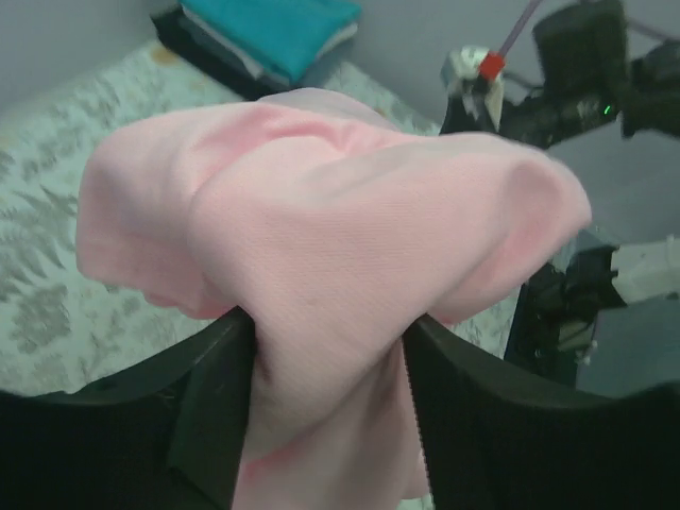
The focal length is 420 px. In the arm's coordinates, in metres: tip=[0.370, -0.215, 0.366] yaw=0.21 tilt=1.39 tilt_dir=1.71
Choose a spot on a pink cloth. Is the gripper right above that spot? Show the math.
Pink cloth: at (289, 207)
Going straight down, the gripper lands at: (327, 309)
Error right in the image: about -0.026 m
Error up in the image: about 0.014 m
Image right, in the arm's axes = (cos(yaw), sin(yaw)) = (cos(0.21), sin(0.21)) = (0.978, 0.208)
Image up, in the arm's axes = (-sin(yaw), cos(yaw)) = (-0.208, 0.978)
Move = error right * image right + error up * image up = -0.026 * (0.978, 0.208) + 0.014 * (-0.208, 0.978) = (-0.028, 0.008) m
Target = tip + move = (0.370, -0.215) + (-0.028, 0.008) = (0.342, -0.207) m
Length of the move = sqrt((-0.028)^2 + 0.008^2) = 0.029 m
Lined up (within 0.02 m)? 0.029 >= 0.02, so no
